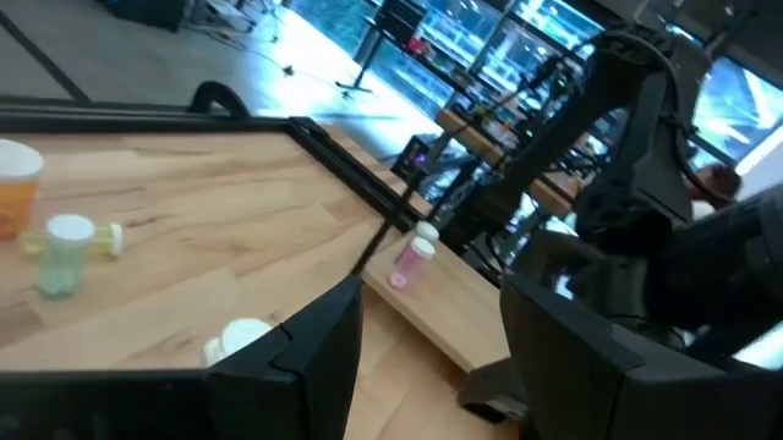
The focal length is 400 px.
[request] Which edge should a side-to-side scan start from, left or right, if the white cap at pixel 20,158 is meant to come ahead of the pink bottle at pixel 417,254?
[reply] left
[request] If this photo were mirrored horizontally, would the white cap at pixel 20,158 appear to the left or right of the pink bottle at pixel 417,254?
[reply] right
